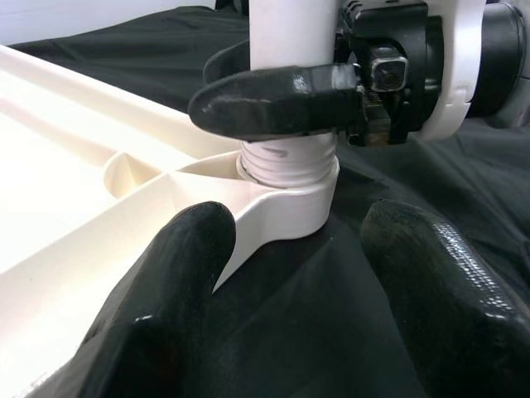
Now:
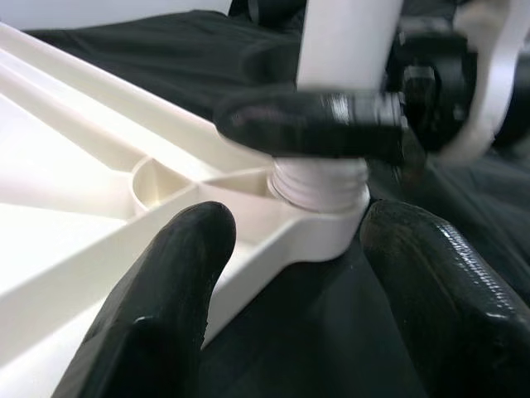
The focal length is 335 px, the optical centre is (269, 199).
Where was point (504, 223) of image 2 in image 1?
[490, 185]
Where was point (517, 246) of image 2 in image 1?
[503, 207]
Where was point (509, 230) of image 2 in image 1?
[495, 192]
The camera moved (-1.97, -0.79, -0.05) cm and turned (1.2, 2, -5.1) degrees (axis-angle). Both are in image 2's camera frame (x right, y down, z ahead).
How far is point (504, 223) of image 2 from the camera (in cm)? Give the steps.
In image 1: (490, 185)
Lens distortion: small
Corrected for the turn = (490, 185) rotated by (-1.2, -2, 5.1) degrees = (474, 211)
Disparity in x = 474 - 504 = -30 px
Pixels from centre = 474 - 269 = 205 px
Depth = (focal length * move right - pixels from centre * move ahead) / disparity = (335 * (-1.97) - 205 * (-0.05)) / (-30) = (-659.95 - (-10.25)) / (-30) = -649.7 / (-30) = 21.7 cm
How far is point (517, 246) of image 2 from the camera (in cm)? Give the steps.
In image 1: (503, 207)
Lens distortion: small
Corrected for the turn = (503, 207) rotated by (-1.2, -2, 5.1) degrees = (484, 234)
Disparity in x = 484 - 517 = -33 px
Pixels from centre = 484 - 269 = 215 px
Depth = (focal length * move right - pixels from centre * move ahead) / disparity = (335 * (-1.97) - 215 * (-0.05)) / (-33) = (-659.95 - (-10.75)) / (-33) = -649.2 / (-33) = 19.7 cm
